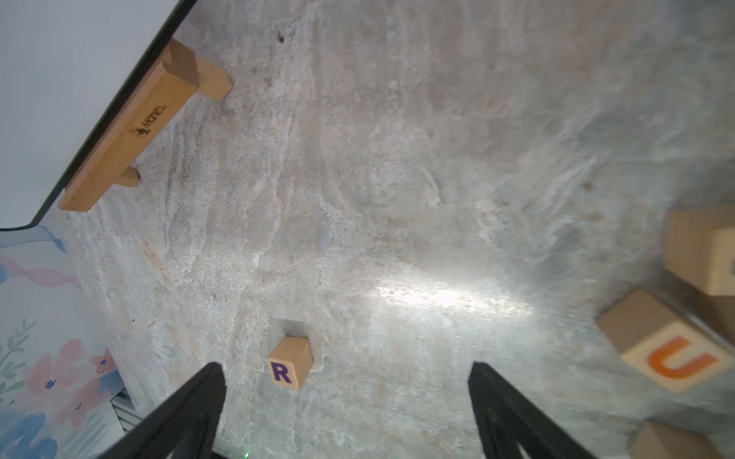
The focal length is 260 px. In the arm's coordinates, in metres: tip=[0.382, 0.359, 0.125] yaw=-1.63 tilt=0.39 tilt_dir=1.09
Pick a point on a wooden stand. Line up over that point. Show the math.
Wooden stand: pixel (182, 74)
Spot straight below the gripper: (406, 260)
Offset right in the picture ≈ -0.126 m
Offset up in the picture ≈ 0.112 m
Picture right, in the arm's axes = (cos(yaw), sin(yaw)) = (cos(-1.63), sin(-1.63)) = (-0.059, -0.998)
Picture up, in the arm's axes = (-sin(yaw), cos(yaw)) = (0.998, -0.059)
Move = offset right × picture right + offset up × picture up = -0.126 × (-0.059, -0.998) + 0.112 × (0.998, -0.059) = (0.119, 0.119) m
Goal = tip + move = (0.382, 0.359) + (0.119, 0.119) = (0.501, 0.478) m
Distance to move = √(0.119² + 0.119²) = 0.168 m
Lined up before the move (within 0.02 m)? 0.168 ≥ 0.02, so no
